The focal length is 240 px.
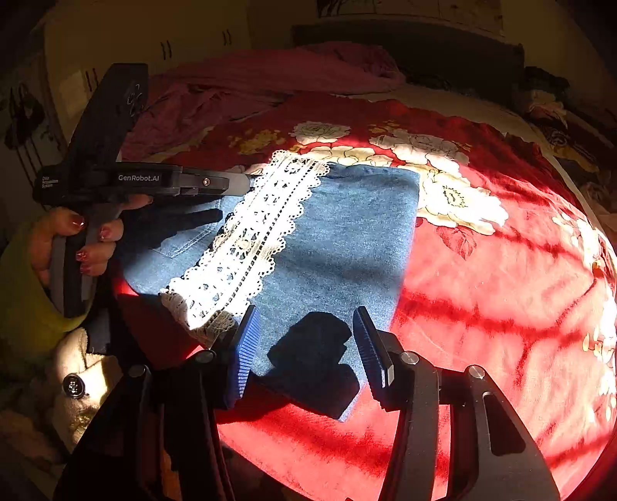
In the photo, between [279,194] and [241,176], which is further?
[279,194]

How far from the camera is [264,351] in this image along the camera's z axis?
139 millimetres

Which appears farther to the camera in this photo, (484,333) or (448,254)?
(448,254)

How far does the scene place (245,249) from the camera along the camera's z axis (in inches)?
7.42

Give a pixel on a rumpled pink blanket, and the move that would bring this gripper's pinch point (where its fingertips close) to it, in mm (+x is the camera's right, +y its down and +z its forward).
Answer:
[269,77], offset (-123, -622, 496)

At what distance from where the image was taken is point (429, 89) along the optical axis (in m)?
1.06

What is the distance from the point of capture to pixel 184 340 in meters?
0.16

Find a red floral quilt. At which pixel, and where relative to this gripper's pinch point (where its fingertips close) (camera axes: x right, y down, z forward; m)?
(481, 269), offset (0.146, -0.023, 0.029)

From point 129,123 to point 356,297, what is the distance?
230 millimetres

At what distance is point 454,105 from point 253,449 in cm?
122.6

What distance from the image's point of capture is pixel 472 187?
24.7cm

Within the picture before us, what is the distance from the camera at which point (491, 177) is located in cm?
26.2

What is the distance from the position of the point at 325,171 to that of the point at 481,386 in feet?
0.71

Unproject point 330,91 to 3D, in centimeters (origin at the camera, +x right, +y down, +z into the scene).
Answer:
(8.9, -59.8, 72.6)

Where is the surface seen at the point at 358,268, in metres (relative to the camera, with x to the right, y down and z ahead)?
(0.037, 0.011, 0.164)

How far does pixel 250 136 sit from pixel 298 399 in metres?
0.44

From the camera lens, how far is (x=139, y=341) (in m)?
0.16

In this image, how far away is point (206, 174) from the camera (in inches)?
5.83

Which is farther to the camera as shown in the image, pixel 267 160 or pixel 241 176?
pixel 267 160
